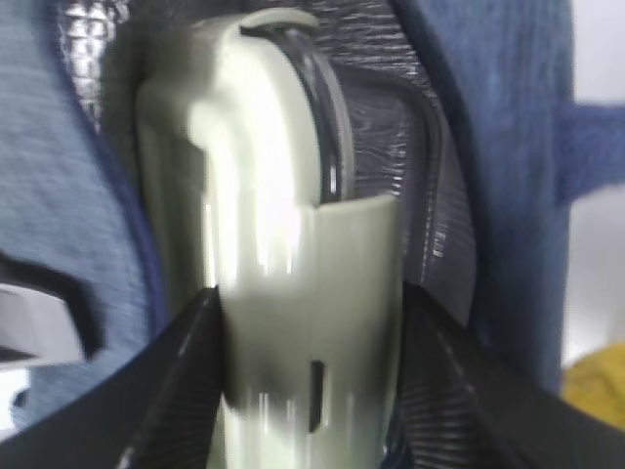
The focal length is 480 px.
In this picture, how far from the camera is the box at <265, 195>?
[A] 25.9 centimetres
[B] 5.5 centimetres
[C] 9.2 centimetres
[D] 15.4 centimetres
C
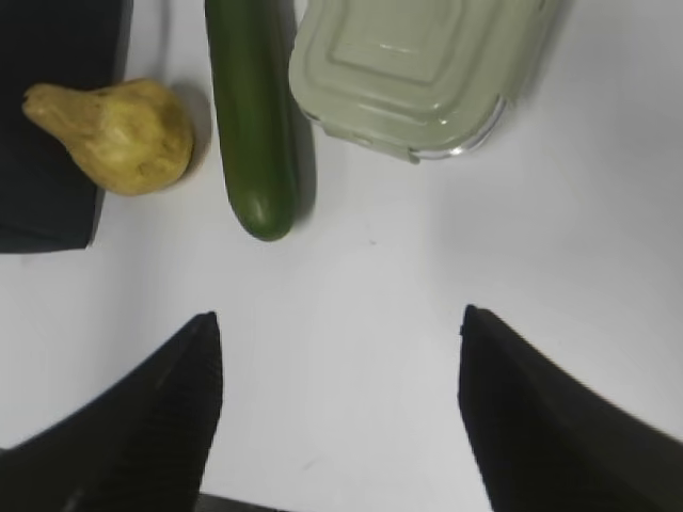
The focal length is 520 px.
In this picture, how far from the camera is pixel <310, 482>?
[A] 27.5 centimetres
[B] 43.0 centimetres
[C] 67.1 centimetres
A
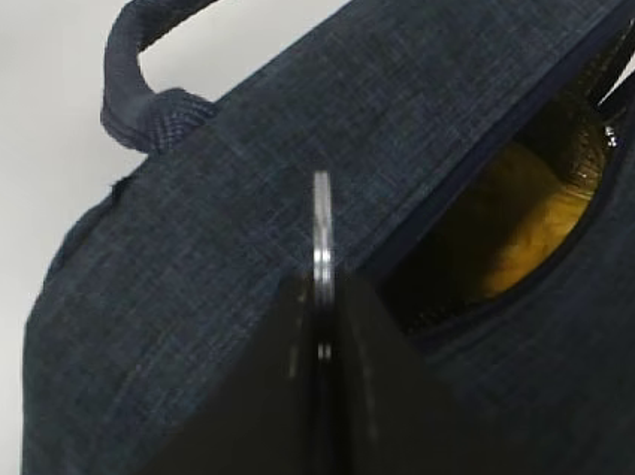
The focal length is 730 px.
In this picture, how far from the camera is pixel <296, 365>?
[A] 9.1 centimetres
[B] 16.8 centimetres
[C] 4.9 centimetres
A
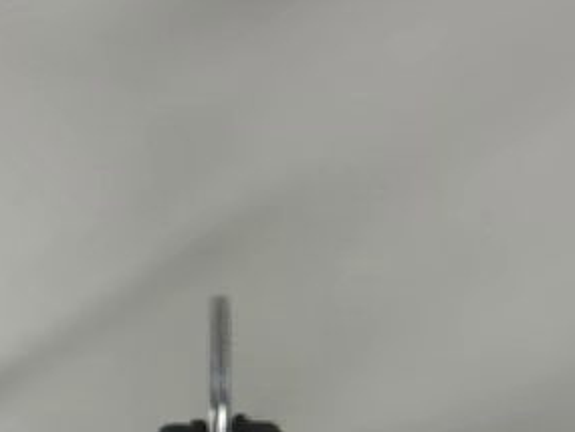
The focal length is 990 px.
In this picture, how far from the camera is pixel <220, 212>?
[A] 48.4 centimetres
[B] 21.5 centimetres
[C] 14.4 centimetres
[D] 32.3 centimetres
D
